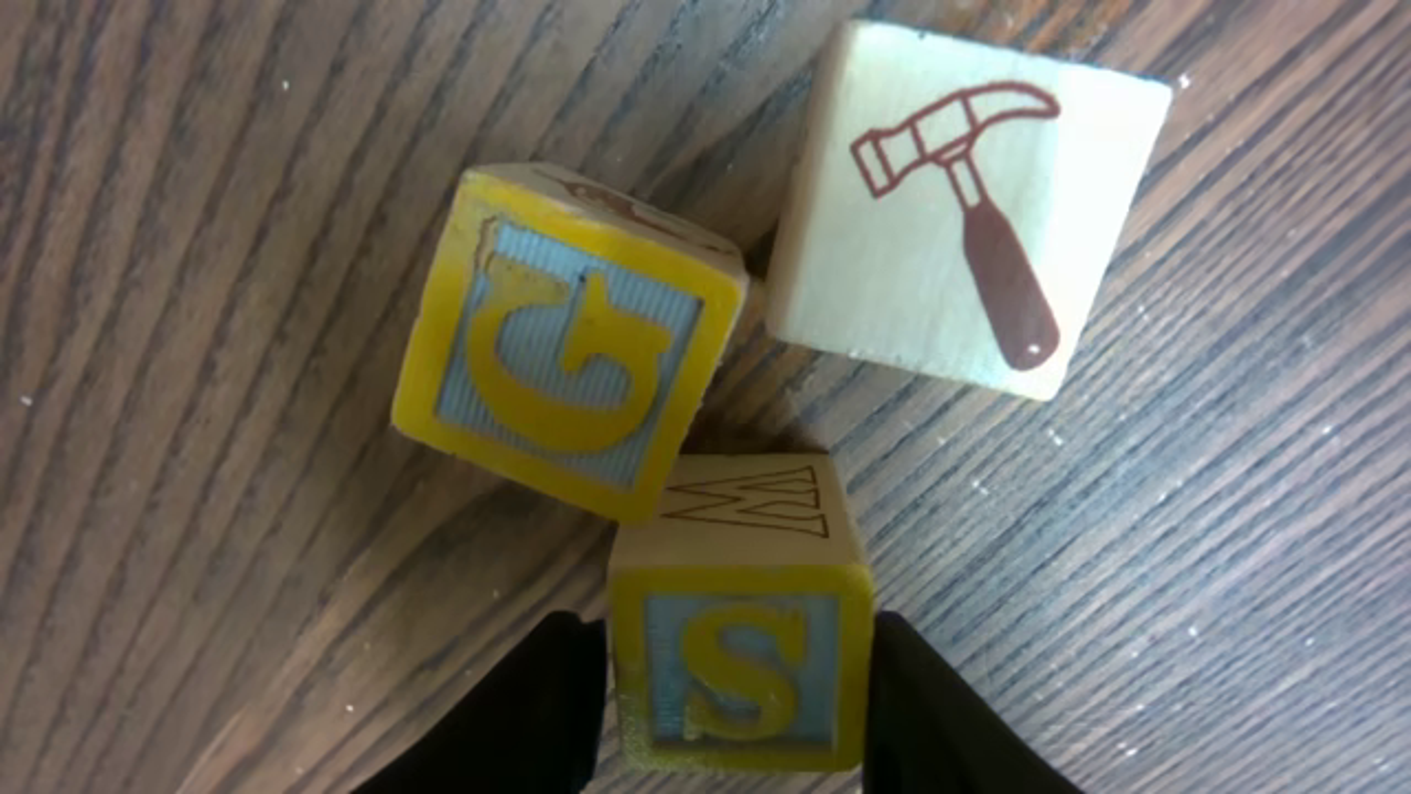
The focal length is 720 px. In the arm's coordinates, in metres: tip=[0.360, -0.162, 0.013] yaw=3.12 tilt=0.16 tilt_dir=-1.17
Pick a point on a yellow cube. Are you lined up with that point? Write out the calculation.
Yellow cube: pixel (585, 294)
Where the gripper would land: (710, 570)
Offset right in the image ≈ -0.011 m
Offset up in the image ≈ 0.049 m
Image right, in the arm's axes = (cos(yaw), sin(yaw)) = (cos(3.12), sin(3.12)) = (-1.000, 0.022)
Image up, in the arm's axes = (-sin(yaw), cos(yaw)) = (-0.022, -1.000)
Move = offset right × image right + offset up × image up = -0.011 × (-1.000, 0.022) + 0.049 × (-0.022, -1.000) = (0.010, -0.049) m
Target = tip + move = (0.360, -0.162) + (0.010, -0.049) = (0.370, -0.211) m
Distance to move = √(0.010² + (-0.049)²) = 0.050 m
Lined up (within 0.02 m)? 0.050 ≥ 0.02, so no
